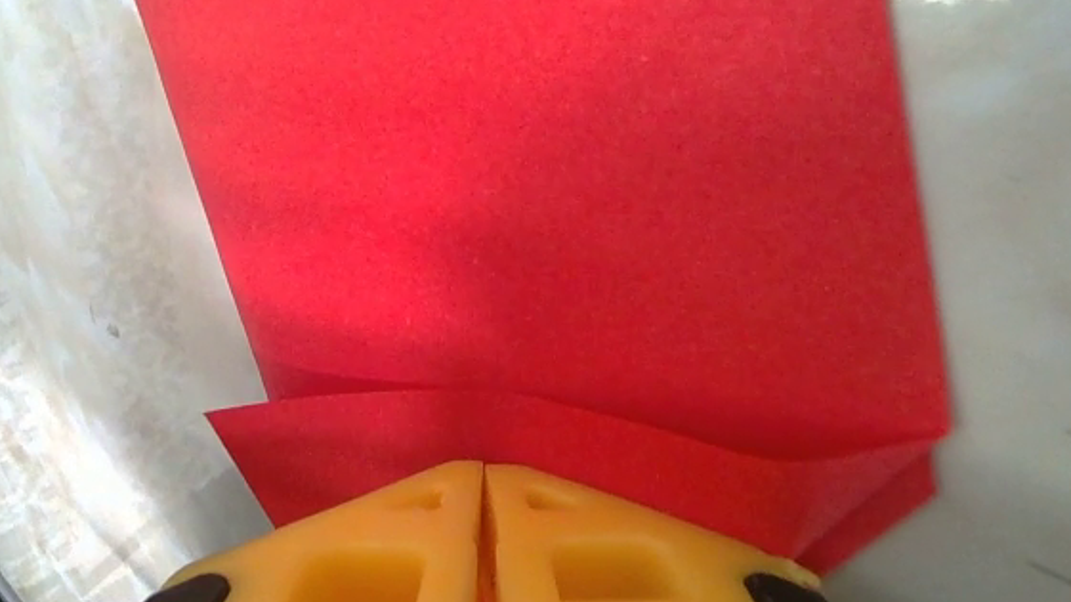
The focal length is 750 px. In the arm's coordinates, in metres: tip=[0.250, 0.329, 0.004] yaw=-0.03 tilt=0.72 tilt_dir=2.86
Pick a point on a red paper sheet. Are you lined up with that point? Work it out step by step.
Red paper sheet: pixel (516, 21)
Going straight down, the gripper lands at: (495, 494)
Offset right in the picture ≈ 0.004 m
Offset up in the picture ≈ 0.058 m
Picture right, in the arm's axes = (cos(yaw), sin(yaw)) = (cos(-0.03), sin(-0.03)) = (1.000, -0.030)
Picture up, in the arm's axes = (-sin(yaw), cos(yaw)) = (0.030, 1.000)
Move = offset right × picture right + offset up × picture up = 0.004 × (1.000, -0.030) + 0.058 × (0.030, 1.000) = (0.006, 0.058) m
New position = tip + move = (0.250, 0.329) + (0.006, 0.058) = (0.256, 0.387) m
Distance to move = √(0.006² + 0.058²) = 0.058 m
Lined up (within 0.02 m)? 0.058 ≥ 0.02, so no
